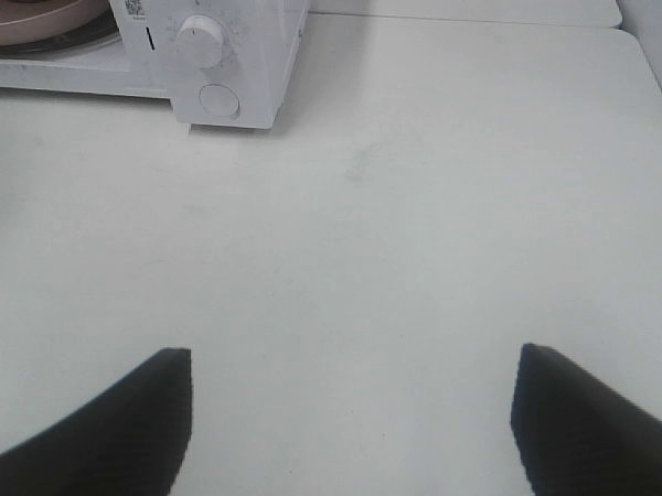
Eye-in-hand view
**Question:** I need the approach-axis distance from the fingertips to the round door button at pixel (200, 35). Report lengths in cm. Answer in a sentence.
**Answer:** For the fingertips to be even with the round door button at pixel (200, 35), the arm must advance 35 centimeters.

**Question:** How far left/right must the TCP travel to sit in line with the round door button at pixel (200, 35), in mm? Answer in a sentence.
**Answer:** For the fingers to line up with the round door button at pixel (200, 35), the hand should shift 108 millimeters left.

